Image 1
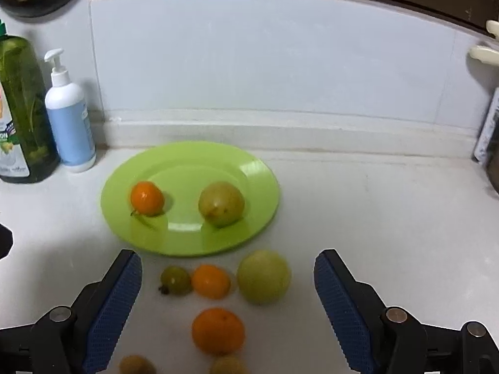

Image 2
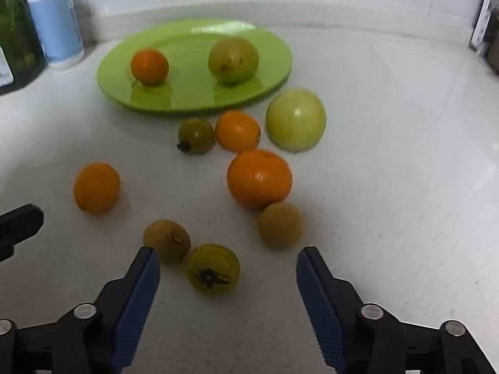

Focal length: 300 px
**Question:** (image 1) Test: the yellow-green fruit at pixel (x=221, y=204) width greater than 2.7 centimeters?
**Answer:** Yep.

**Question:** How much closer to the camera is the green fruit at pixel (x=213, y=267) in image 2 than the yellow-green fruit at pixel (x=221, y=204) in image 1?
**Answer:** 16.1 centimeters.

